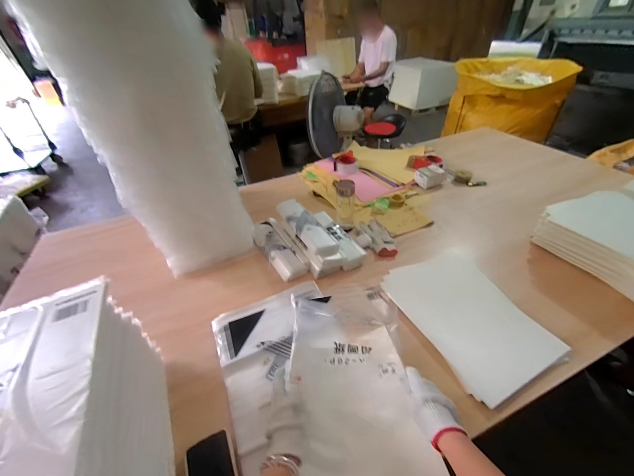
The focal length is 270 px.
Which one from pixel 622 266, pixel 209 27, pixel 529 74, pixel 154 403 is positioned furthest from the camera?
pixel 529 74

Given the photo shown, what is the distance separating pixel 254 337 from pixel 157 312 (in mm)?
542

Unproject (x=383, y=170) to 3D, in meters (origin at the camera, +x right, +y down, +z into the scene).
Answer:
(0.322, -0.328, 1.305)

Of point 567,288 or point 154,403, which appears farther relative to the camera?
point 567,288

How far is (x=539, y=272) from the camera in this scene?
794 millimetres

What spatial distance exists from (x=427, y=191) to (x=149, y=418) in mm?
1190

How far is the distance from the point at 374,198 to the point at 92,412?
1.06m

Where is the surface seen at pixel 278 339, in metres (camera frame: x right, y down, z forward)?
(-0.099, 0.259, 0.687)

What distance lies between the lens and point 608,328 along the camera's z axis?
654 millimetres

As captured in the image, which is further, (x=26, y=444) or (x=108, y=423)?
(x=108, y=423)

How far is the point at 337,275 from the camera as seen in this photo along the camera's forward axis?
850 mm

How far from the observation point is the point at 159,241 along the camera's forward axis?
80.6cm

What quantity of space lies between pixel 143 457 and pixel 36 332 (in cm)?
24.2

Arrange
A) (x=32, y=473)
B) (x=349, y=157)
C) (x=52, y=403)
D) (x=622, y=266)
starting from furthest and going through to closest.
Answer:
(x=349, y=157), (x=622, y=266), (x=52, y=403), (x=32, y=473)

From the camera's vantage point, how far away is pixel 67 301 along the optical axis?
424 mm

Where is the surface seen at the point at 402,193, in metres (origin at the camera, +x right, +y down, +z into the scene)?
(0.367, -0.189, 1.158)

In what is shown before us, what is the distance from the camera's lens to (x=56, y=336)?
1.235ft

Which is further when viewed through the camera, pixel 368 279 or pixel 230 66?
pixel 230 66

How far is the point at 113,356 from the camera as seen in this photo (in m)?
0.41

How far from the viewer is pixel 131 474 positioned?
1.195 feet

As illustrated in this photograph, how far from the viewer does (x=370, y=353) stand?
588 millimetres

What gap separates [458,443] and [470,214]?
854 millimetres

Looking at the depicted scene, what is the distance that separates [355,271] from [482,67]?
2.40m
